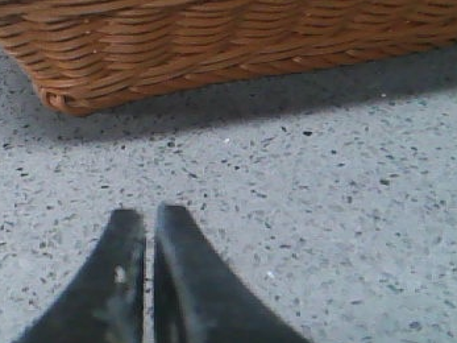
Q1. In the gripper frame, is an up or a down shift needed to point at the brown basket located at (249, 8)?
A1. up

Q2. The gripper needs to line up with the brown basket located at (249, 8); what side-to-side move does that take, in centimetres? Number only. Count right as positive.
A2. +3.2

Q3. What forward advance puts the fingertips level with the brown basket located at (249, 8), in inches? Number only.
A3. 3.5

